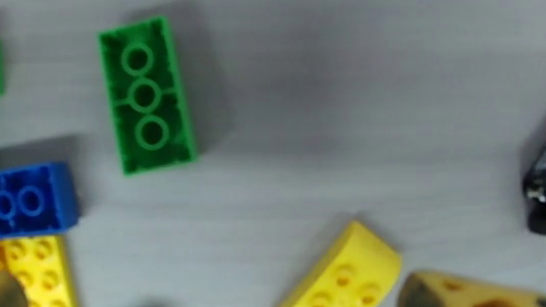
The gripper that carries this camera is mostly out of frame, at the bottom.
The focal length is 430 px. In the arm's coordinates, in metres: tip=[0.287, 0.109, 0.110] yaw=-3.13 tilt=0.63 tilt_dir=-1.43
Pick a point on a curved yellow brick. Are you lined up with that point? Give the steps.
Curved yellow brick: at (337, 287)
Where the gripper would land, going straight down: (244, 232)
Offset right in the picture ≈ 0.041 m
Offset up in the picture ≈ -0.022 m
Picture right, in the arm's axes = (cos(yaw), sin(yaw)) = (cos(-3.13), sin(-3.13)) = (-1.000, -0.012)
Picture up, in the arm's axes = (-sin(yaw), cos(yaw)) = (0.012, -1.000)
Move = offset right × picture right + offset up × picture up = 0.041 × (-1.000, -0.012) + (-0.022) × (0.012, -1.000) = (-0.041, 0.022) m
New position = tip + move = (0.287, 0.109) + (-0.041, 0.022) = (0.246, 0.131) m
Distance to move = √((-0.041)² + 0.022²) = 0.047 m
Lined up (within 0.02 m)? 0.047 ≥ 0.02, so no
